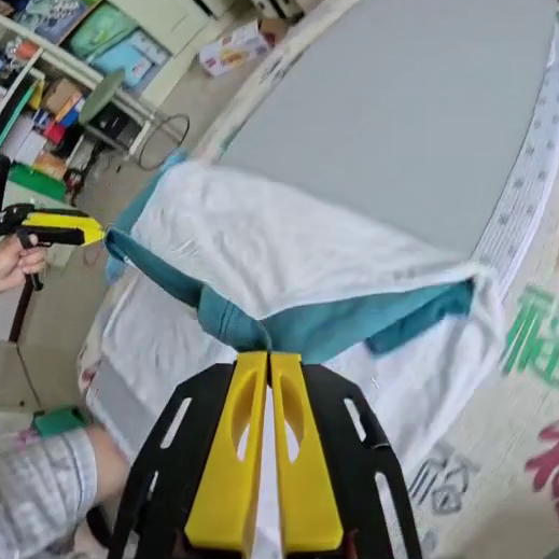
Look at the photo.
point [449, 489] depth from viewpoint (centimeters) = 30.4
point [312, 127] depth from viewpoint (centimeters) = 61.2
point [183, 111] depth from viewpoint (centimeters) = 215.7
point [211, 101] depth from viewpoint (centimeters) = 203.4
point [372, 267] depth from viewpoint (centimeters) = 42.9
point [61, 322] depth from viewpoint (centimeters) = 203.2
